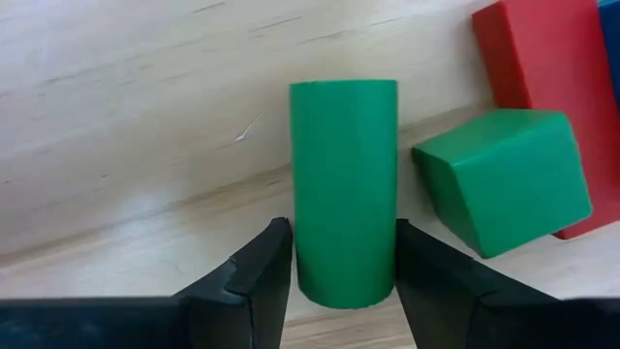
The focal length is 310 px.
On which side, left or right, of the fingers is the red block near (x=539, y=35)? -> Right
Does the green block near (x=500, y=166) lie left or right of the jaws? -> Right
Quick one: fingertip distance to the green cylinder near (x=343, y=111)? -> Around 4.9 cm
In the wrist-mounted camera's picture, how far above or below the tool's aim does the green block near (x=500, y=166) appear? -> Up: 3.2 cm
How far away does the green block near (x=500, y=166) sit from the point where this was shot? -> Around 7.6 cm
